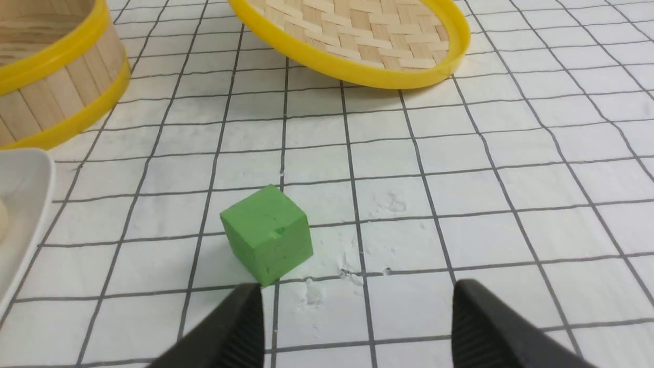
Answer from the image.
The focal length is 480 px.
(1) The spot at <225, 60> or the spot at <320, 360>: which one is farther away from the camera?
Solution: The farther one is the spot at <225, 60>.
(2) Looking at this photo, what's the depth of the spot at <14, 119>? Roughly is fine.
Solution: Maybe 35 centimeters.
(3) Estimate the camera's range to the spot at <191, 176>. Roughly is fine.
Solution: The depth is 34 centimeters.
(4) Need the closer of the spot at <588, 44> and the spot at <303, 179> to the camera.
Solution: The spot at <303, 179> is the nearer one.
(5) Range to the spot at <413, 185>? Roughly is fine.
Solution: Close to 31 centimeters.
